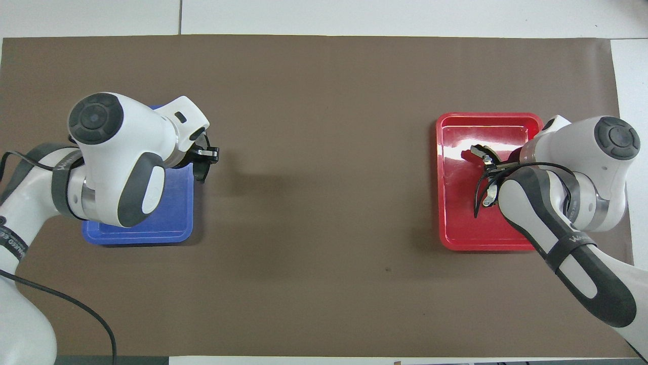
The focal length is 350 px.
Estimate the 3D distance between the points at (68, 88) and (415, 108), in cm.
88.8
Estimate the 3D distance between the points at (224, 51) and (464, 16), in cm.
63.6
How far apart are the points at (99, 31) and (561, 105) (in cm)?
121.1
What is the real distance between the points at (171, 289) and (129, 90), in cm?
50.8
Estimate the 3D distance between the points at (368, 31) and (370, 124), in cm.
25.1
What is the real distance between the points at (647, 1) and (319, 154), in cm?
95.7
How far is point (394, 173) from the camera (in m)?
0.860
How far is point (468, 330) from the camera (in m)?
0.815
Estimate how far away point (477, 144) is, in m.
0.842
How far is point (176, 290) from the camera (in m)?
0.820
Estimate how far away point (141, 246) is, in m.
0.838
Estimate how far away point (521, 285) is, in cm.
82.9
